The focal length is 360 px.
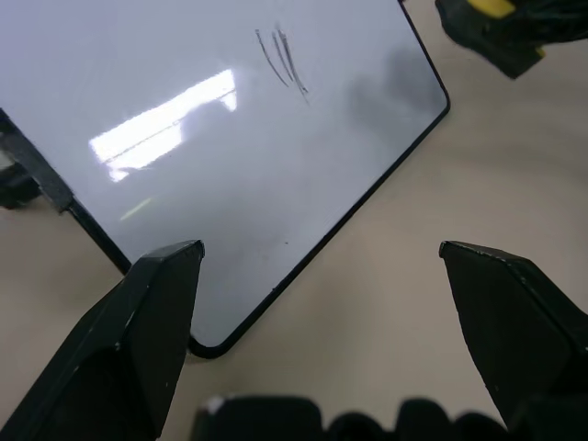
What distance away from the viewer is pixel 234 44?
0.615 feet

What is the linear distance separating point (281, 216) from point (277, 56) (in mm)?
91

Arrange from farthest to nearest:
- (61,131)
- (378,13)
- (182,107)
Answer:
(378,13)
(182,107)
(61,131)

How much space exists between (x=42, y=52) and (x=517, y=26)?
8.37 inches

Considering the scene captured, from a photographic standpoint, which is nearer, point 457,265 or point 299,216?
point 457,265

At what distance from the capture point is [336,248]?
8.29 inches

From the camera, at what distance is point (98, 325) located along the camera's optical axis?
0.061m

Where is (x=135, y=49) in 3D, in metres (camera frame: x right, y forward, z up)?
(-0.069, 0.157, 0.076)

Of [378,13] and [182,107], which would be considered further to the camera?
[378,13]

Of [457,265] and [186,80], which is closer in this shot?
[457,265]

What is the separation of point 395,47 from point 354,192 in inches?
5.06

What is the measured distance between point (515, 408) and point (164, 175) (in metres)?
0.143

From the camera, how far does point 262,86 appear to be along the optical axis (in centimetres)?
19.4

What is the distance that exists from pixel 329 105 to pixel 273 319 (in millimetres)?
130

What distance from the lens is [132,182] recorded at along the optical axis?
0.489ft

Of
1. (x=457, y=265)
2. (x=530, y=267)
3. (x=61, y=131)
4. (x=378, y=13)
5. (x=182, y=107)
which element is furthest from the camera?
(x=378, y=13)

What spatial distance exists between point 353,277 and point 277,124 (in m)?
0.093

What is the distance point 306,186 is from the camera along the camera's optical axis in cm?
20.1

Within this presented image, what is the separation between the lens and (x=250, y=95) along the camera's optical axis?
0.189 m

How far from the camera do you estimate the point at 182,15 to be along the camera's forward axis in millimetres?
172

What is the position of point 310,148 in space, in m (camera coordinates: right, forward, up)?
(0.010, 0.208, 0.042)

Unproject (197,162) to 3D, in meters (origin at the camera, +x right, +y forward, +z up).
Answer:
(-0.044, 0.166, 0.028)

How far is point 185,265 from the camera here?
0.091 meters
